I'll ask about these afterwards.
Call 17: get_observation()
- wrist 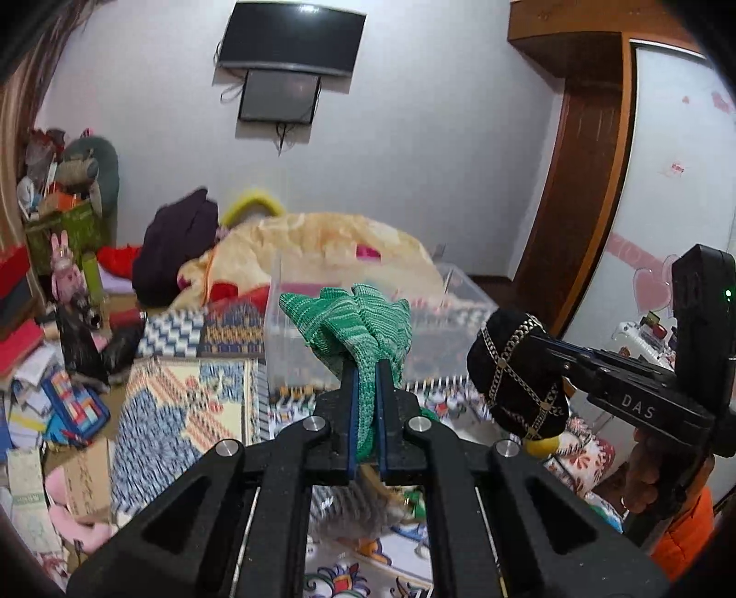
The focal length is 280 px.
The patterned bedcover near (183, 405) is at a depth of 21.2 cm.
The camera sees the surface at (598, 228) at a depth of 100.4 cm.
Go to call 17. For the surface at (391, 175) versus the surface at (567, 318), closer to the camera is the surface at (567, 318).
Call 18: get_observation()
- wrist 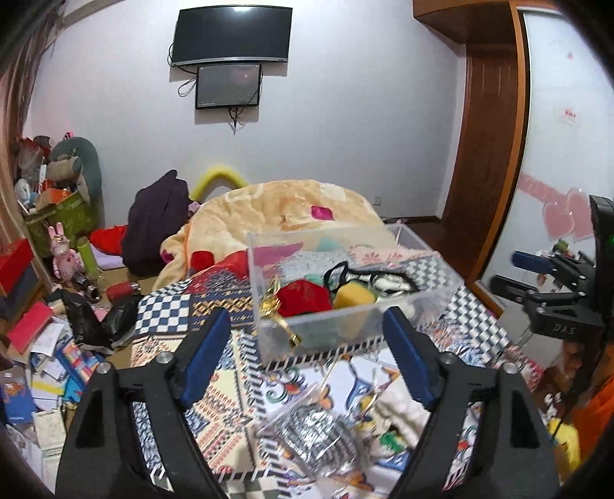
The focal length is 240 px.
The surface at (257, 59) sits 106.6 cm from the camera.
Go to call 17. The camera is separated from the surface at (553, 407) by 14.8 cm.
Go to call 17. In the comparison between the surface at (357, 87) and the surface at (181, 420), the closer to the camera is the surface at (181, 420).
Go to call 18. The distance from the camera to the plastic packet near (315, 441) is 14.9 cm.
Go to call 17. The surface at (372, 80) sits 126.3 cm from the camera.
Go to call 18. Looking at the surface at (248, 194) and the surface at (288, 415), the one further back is the surface at (248, 194).
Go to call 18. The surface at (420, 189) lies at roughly 206.5 cm from the camera.
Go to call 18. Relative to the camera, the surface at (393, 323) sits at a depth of 9.7 cm.
